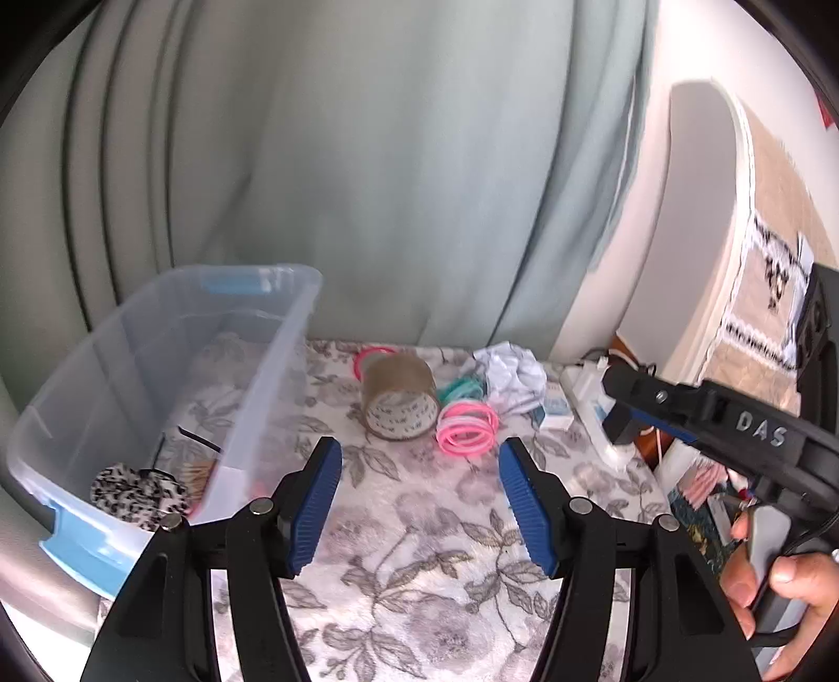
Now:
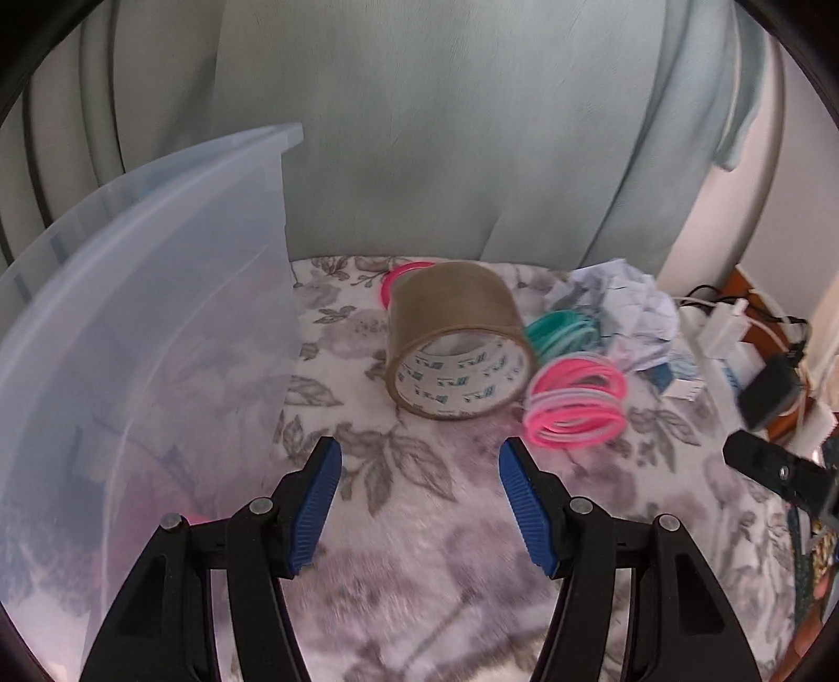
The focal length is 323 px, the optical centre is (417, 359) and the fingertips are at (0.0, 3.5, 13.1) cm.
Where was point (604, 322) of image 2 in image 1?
[488, 383]
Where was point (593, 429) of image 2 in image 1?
[478, 445]
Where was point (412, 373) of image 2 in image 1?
[375, 415]
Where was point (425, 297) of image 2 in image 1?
[382, 372]
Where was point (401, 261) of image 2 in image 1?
[366, 346]
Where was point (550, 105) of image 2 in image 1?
[462, 248]
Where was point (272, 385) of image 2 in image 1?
[291, 421]
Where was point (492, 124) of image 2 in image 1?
[427, 258]
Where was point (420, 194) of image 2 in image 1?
[380, 303]
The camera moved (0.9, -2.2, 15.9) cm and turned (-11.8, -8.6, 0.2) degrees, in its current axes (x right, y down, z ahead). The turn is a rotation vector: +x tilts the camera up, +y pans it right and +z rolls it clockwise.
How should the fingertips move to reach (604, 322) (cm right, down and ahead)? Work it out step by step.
In image 1: (488, 383)
Lens distortion: too large to triangulate
Depth by eye ≈ 18.7 cm
Right of the camera ≈ 12.3 cm
Down from the camera ≈ -2.5 cm
Offset = (right, down, depth) - fingertips = (12.3, -2.5, 18.7) - (0.0, 3.5, 13.1) = (12.3, -6.0, 5.6) cm
Between the fingers? no
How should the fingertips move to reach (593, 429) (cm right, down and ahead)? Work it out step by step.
In image 1: (478, 445)
Lens distortion: too large to triangulate
Depth by eye ≈ 16.8 cm
Right of the camera ≈ 10.4 cm
Down from the camera ≈ 4.2 cm
Offset = (right, down, depth) - fingertips = (10.4, 4.2, 16.8) - (0.0, 3.5, 13.1) = (10.4, 0.7, 3.7) cm
Between the fingers? no
